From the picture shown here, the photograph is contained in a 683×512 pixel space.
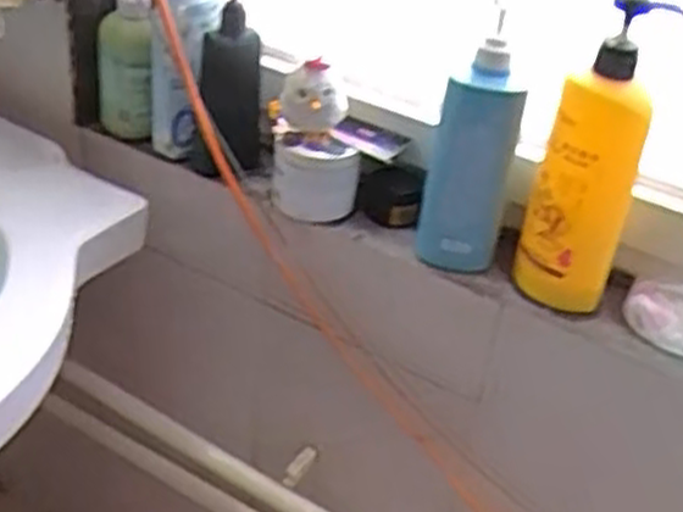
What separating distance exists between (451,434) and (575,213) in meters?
0.267

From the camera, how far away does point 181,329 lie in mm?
1086

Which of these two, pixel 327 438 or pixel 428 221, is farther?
pixel 327 438

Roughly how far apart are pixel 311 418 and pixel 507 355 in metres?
0.273

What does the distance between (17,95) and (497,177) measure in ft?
1.767

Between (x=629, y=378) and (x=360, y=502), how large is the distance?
0.354m

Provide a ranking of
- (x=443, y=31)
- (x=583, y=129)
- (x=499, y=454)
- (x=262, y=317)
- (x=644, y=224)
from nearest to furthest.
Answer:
(x=583, y=129)
(x=644, y=224)
(x=499, y=454)
(x=262, y=317)
(x=443, y=31)

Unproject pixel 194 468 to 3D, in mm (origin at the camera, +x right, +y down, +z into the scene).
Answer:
(-175, 254, 1134)

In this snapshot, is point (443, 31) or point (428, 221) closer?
point (428, 221)

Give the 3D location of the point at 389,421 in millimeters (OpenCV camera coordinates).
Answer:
(49, 167, 970)

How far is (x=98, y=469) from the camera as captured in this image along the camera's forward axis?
145.6 centimetres

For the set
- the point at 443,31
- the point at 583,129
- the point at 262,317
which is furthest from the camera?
the point at 443,31

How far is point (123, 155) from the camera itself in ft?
3.309

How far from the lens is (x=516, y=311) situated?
84.3 cm

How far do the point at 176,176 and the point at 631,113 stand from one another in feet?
1.466

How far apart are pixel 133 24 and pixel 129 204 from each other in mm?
177

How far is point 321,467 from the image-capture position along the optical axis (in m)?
1.059

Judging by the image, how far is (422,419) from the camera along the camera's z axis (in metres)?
0.942

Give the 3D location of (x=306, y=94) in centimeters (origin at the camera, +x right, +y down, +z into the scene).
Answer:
(-3.1, -14.2, 84.0)

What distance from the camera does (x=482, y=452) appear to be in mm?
924

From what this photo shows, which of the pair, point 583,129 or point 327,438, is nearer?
point 583,129

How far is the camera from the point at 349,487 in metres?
1.046

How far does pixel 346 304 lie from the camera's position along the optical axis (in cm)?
93.7
